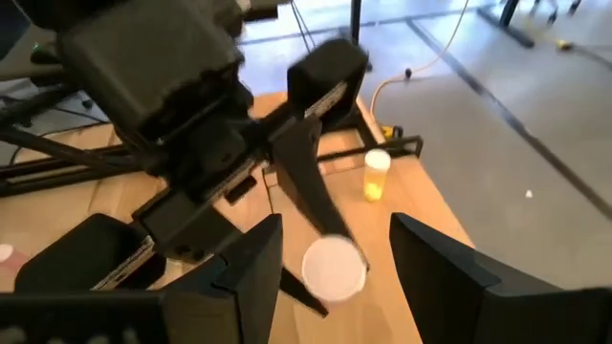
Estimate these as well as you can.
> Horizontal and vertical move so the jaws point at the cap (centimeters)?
0.1 to the left / 2.6 down
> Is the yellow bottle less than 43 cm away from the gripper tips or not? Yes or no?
yes
